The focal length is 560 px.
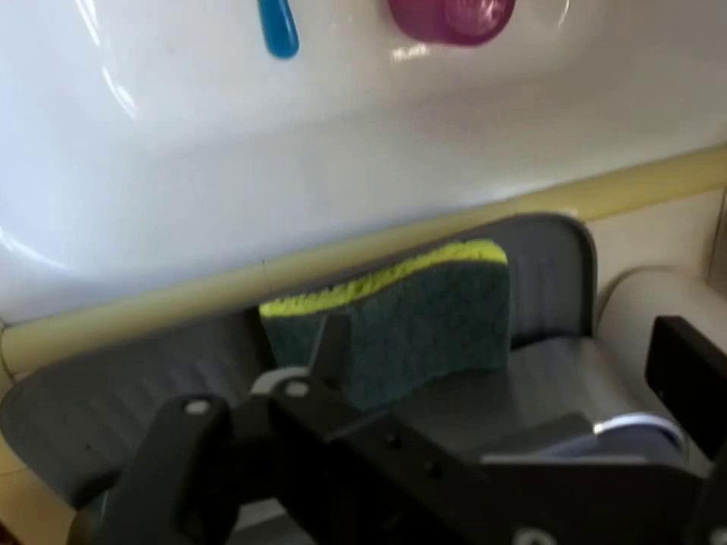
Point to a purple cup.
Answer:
(453,17)

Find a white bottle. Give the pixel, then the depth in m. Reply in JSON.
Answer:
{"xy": [721, 325], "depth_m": 0.303}

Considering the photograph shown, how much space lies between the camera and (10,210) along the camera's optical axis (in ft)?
0.97

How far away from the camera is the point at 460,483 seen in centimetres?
8.0

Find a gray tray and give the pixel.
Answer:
(147, 400)

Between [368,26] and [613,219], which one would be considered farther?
[368,26]

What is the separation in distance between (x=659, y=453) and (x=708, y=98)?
0.23m

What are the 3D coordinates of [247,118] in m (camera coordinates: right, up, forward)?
(-0.084, 0.113, 0.411)

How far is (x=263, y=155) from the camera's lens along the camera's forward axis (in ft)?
1.27

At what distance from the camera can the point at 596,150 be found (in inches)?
13.53

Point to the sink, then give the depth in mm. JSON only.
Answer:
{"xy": [206, 188], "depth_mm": 361}

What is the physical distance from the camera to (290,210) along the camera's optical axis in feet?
1.10

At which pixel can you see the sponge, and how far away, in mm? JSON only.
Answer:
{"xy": [396, 325], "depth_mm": 260}

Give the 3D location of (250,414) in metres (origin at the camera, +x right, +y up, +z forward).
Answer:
(-0.023, -0.029, 0.115)

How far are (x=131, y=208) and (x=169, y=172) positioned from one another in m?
0.05

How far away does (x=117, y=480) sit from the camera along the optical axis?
0.29m

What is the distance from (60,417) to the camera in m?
0.27

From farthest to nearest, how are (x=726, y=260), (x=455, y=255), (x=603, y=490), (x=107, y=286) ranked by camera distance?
(x=726, y=260) → (x=107, y=286) → (x=455, y=255) → (x=603, y=490)

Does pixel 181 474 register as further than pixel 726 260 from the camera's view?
No

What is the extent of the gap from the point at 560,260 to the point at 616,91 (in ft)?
0.47

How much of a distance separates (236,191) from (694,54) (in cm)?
30.0

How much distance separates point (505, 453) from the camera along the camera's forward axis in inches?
9.62

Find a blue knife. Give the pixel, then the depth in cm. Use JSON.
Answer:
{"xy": [279, 31], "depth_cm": 39.1}
